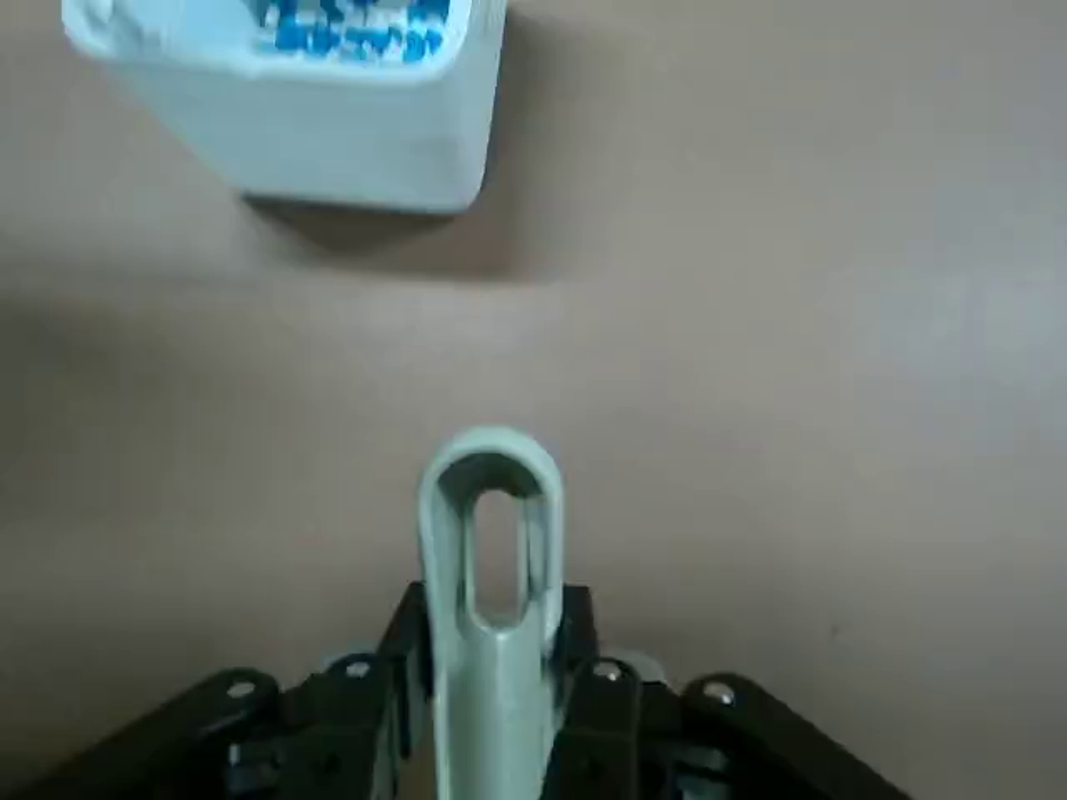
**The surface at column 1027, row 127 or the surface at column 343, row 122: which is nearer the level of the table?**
The surface at column 1027, row 127.

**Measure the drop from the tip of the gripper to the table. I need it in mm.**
165 millimeters.

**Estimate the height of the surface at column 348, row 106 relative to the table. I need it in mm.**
89 millimeters.

